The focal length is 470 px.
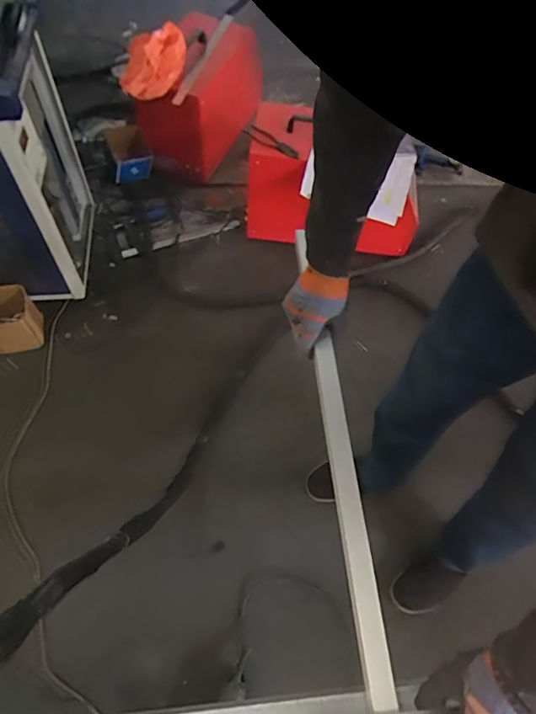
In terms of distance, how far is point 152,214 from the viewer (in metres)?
1.68

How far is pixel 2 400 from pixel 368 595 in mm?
1134

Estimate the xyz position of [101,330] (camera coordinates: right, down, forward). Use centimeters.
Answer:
(-51.3, -8.2, 146.1)

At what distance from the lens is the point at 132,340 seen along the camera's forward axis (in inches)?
59.19

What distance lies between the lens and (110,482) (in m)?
1.38

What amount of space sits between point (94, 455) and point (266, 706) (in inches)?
40.62

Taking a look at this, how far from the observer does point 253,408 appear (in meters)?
1.33

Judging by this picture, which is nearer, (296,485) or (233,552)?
(233,552)

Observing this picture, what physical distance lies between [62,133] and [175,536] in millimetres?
1194

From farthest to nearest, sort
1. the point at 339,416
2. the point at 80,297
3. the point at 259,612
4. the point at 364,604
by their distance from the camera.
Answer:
the point at 80,297
the point at 259,612
the point at 339,416
the point at 364,604

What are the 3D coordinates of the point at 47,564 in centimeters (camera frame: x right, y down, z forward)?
(-55.2, 52.0, 118.8)

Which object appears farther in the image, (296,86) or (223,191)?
(296,86)

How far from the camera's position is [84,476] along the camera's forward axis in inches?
53.28

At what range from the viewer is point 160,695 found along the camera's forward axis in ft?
3.18

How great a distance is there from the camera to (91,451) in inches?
54.74

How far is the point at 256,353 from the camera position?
1.41 m

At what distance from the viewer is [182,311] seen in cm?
159.4

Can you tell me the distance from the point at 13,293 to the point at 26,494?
22.01 inches

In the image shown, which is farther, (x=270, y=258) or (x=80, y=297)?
(x=270, y=258)

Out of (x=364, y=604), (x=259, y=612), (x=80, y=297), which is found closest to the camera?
(x=364, y=604)

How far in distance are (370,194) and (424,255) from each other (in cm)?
113.9

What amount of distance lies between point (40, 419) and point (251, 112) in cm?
137.0

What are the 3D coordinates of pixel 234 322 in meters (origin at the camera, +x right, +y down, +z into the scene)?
(-0.117, -0.123, 1.671)
